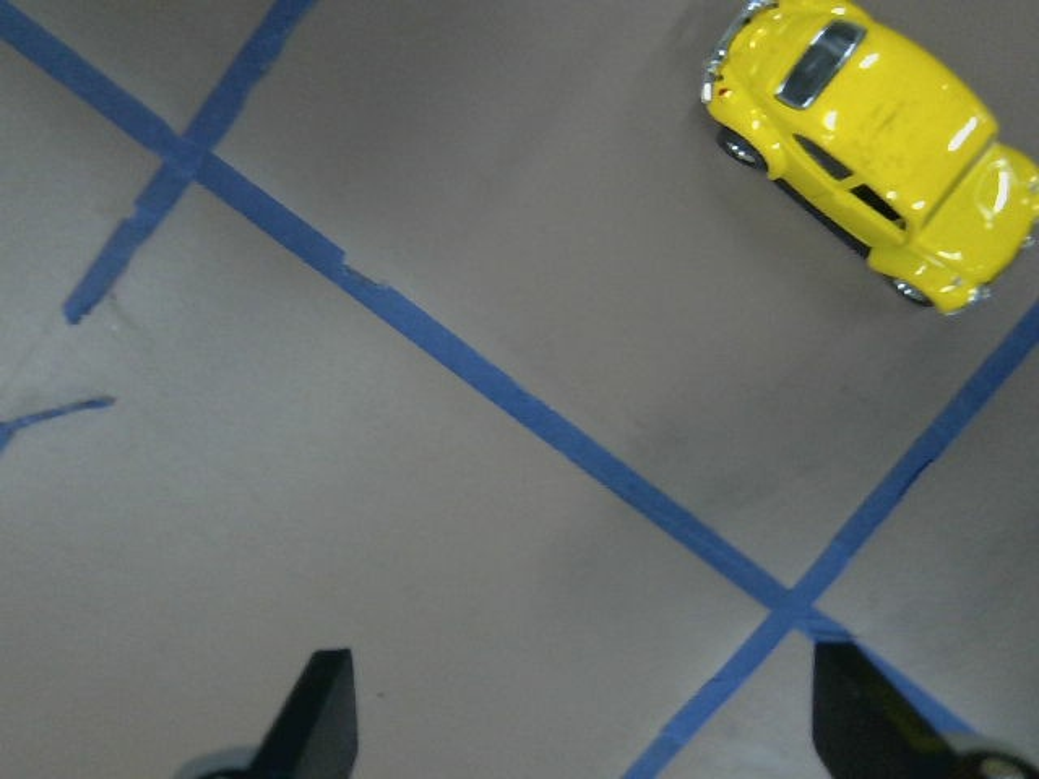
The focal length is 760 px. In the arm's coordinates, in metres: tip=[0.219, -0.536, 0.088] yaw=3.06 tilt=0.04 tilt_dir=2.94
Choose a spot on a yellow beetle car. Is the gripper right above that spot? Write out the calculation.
Yellow beetle car: pixel (823, 101)
Spot straight below the gripper: (547, 529)
Offset right in the image ≈ 0.074 m
Offset up in the image ≈ 0.128 m
Image right, in the arm's axes = (cos(yaw), sin(yaw)) = (cos(3.06), sin(3.06)) = (-0.997, 0.082)
Image up, in the arm's axes = (-sin(yaw), cos(yaw)) = (-0.082, -0.997)
Move = offset right · image right + offset up · image up = 0.074 · (-0.997, 0.082) + 0.128 · (-0.082, -0.997) = (-0.084, -0.122) m
Target = tip + move = (0.219, -0.536) + (-0.084, -0.122) = (0.135, -0.658) m
Length of the move = √((-0.084)² + (-0.122)²) = 0.148 m
Lined up (within 0.02 m)? 0.148 ≥ 0.02, so no
